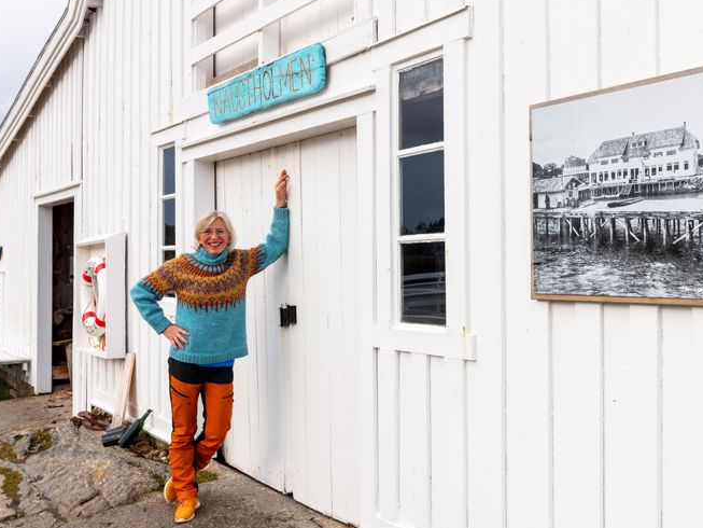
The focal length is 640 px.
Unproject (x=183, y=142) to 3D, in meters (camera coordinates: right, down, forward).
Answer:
(-1.27, -0.92, 4.91)

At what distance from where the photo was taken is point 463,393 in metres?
2.81

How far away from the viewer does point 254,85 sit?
4.03 metres

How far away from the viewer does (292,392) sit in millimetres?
4082

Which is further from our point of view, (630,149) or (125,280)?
(125,280)

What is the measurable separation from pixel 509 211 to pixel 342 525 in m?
2.13

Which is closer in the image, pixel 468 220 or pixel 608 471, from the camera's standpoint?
pixel 608 471

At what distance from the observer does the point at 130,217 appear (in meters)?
5.81

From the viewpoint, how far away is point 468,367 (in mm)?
2788

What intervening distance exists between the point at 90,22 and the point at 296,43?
3826 mm

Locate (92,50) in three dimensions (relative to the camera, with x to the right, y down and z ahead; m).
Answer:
(-2.69, -2.22, 6.76)

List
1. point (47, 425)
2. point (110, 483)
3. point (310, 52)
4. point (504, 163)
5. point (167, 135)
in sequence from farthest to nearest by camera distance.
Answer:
point (47, 425), point (167, 135), point (110, 483), point (310, 52), point (504, 163)

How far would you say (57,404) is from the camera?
797 centimetres

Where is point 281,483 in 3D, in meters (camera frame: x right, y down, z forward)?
(-0.45, 1.41, 4.16)

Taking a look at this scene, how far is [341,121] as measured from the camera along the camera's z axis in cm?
351

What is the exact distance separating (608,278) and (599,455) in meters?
0.65

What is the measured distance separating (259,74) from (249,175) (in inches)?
30.6

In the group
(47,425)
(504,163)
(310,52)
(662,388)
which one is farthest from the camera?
(47,425)

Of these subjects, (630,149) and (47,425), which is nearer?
(630,149)

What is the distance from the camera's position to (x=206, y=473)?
14.8ft

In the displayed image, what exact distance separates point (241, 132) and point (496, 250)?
2.28m

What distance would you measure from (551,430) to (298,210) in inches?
84.5

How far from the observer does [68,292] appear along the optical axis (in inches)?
363
